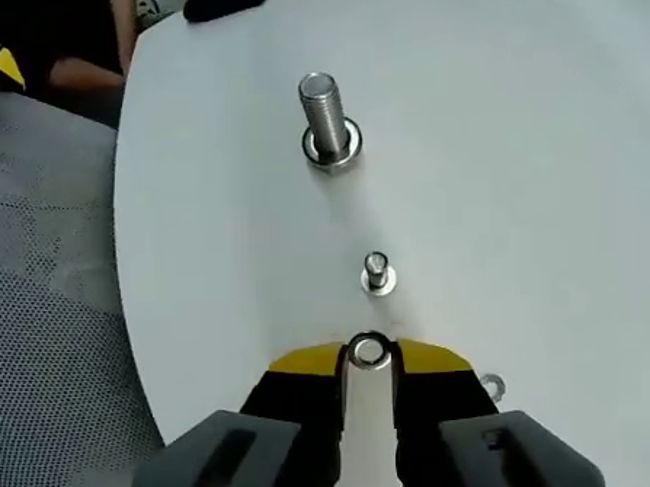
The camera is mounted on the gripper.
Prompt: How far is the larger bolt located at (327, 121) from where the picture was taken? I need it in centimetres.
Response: 15.0cm.

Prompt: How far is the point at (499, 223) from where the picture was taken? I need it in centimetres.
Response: 17.2cm.

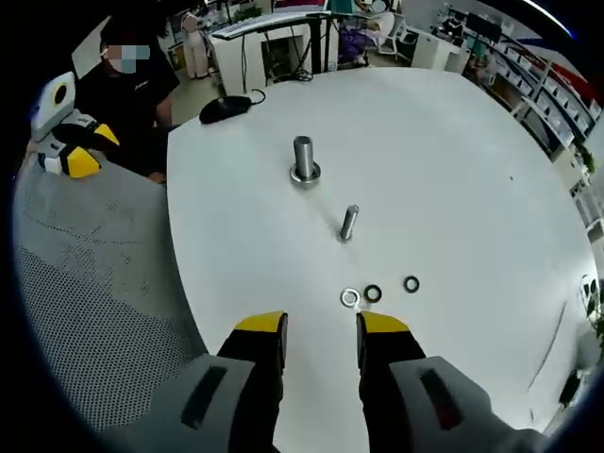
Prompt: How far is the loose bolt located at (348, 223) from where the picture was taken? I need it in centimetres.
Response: 17.7cm.

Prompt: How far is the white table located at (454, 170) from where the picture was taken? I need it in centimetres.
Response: 25.4cm.

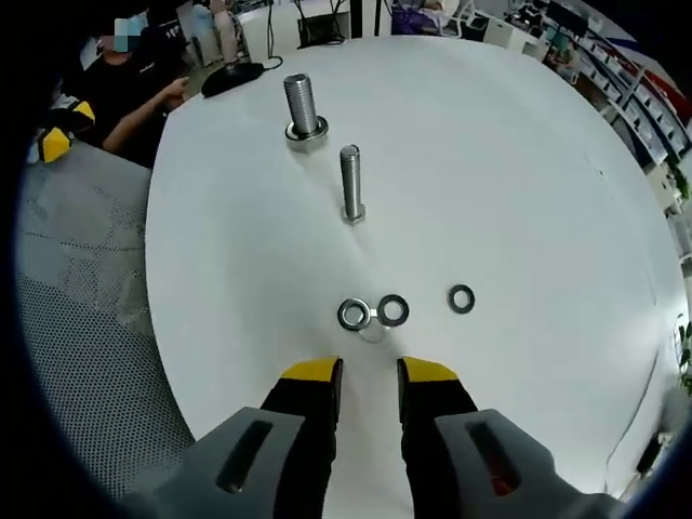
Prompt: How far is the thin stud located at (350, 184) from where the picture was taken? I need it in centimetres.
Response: 11.9cm.

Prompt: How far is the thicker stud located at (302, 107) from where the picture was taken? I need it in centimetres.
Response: 13.8cm.

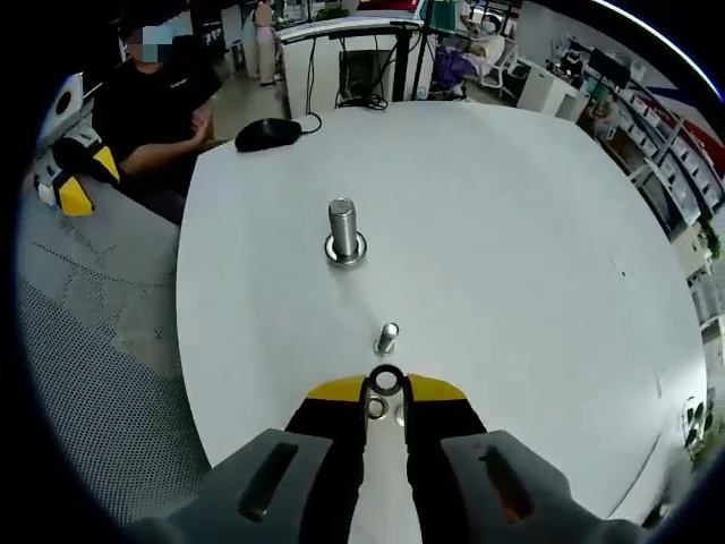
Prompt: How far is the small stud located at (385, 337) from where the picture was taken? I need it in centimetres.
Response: 14.6cm.

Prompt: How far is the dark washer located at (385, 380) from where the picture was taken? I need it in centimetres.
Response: 17.2cm.

